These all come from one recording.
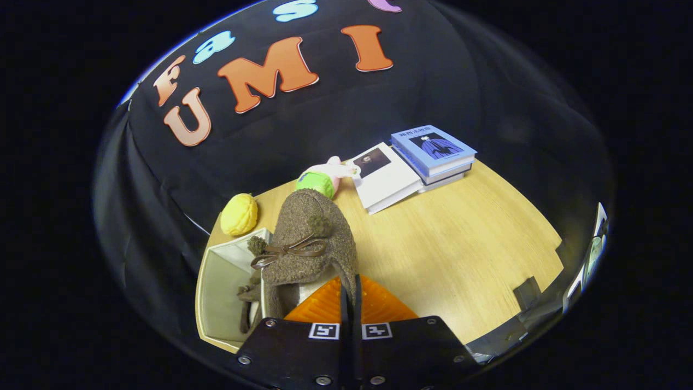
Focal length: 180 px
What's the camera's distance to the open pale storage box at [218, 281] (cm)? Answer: 27.9 cm
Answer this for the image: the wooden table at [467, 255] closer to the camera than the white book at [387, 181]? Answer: yes
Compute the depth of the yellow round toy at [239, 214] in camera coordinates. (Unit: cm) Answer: 54.0 cm
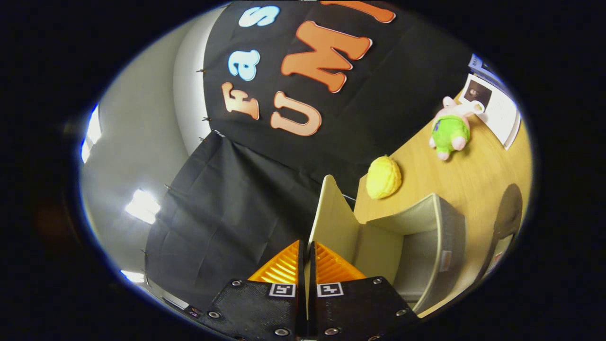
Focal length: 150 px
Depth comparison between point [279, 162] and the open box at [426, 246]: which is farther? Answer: point [279, 162]
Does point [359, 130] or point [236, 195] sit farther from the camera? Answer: point [236, 195]
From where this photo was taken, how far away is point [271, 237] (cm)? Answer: 93.8 cm
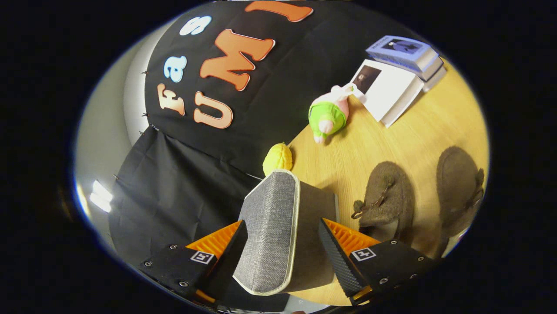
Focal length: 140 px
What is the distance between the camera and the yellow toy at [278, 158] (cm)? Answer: 60.3 cm
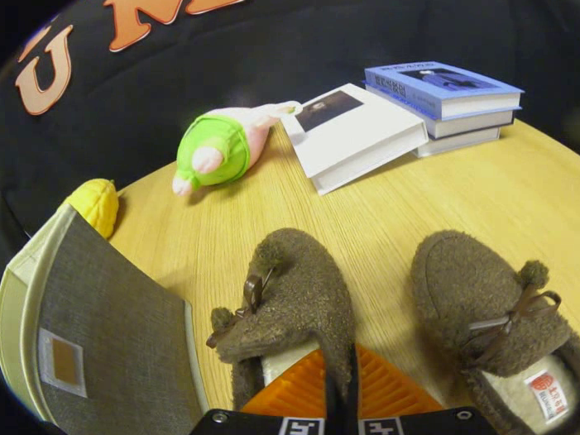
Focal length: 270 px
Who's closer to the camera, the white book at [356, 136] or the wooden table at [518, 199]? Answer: the wooden table
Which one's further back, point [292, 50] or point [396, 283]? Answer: point [292, 50]
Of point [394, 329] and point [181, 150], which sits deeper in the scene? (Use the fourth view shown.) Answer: point [181, 150]
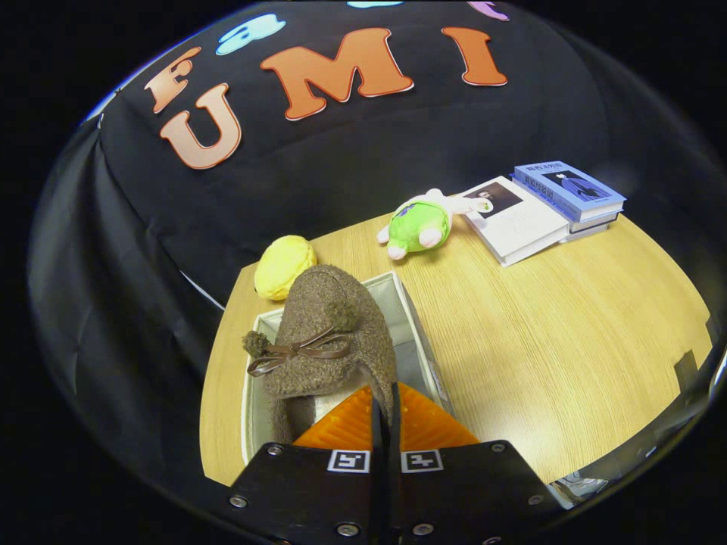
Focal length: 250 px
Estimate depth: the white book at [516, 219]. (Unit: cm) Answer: 43.4 cm
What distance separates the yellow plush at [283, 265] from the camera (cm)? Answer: 54.1 cm
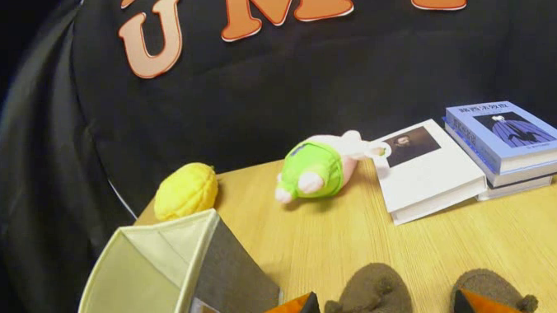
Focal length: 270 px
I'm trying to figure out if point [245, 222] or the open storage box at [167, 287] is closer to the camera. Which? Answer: the open storage box at [167, 287]
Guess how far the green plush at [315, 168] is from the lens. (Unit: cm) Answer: 44.8 cm
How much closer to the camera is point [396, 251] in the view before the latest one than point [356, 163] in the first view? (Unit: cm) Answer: 12.9 cm
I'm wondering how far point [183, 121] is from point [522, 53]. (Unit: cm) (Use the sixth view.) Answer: 109.6 cm
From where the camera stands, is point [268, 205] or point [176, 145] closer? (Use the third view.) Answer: point [268, 205]
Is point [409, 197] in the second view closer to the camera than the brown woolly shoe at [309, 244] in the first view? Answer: no
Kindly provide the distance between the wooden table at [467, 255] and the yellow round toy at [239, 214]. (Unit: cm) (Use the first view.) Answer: 67.2 cm
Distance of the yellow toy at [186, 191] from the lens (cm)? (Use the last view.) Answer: 58.5 cm
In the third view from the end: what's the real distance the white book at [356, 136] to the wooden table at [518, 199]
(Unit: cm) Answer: 22.5 cm
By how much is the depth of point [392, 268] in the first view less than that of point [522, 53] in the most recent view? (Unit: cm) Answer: 16.9 cm
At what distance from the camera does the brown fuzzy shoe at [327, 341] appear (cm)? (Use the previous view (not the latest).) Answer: 14.1 cm
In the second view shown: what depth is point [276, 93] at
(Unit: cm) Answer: 71.5 cm
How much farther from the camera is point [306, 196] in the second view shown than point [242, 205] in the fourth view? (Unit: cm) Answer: 74.7 cm
